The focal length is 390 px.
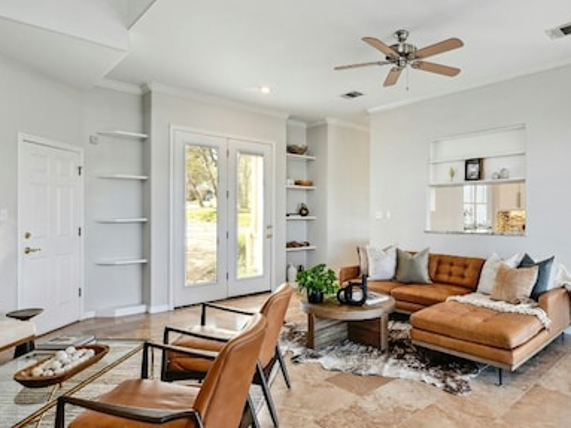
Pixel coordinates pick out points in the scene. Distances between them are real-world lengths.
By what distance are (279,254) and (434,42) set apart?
4018 mm

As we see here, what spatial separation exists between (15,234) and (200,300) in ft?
7.55

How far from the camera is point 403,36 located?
3.38m

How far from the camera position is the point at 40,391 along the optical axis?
215 centimetres

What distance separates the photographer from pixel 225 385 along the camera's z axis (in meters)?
1.53

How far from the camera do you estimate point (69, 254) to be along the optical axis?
16.2 feet

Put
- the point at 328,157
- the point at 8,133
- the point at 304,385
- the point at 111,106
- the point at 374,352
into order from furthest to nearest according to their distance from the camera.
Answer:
the point at 328,157, the point at 111,106, the point at 8,133, the point at 374,352, the point at 304,385

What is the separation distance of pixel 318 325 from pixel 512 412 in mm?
1838

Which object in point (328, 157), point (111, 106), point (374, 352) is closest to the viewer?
point (374, 352)

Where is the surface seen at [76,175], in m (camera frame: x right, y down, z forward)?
(-2.42, -0.46, 5.03)

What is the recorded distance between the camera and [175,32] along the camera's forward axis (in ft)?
12.3

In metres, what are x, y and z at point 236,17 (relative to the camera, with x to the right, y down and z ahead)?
(-0.39, -1.67, 3.39)

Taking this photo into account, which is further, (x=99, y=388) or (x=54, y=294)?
(x=54, y=294)

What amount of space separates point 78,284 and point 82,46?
2726 millimetres

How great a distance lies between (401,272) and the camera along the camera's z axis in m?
4.71

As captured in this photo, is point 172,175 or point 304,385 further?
point 172,175

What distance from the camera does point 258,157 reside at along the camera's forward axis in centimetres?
628

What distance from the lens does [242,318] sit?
15.9 ft

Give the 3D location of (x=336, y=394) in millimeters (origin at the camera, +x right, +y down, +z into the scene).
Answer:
(380, 1291, 2773)

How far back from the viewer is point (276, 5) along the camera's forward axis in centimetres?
314

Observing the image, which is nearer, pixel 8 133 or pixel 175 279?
pixel 8 133

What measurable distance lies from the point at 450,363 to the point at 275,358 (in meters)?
1.63

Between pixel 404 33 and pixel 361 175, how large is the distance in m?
4.09
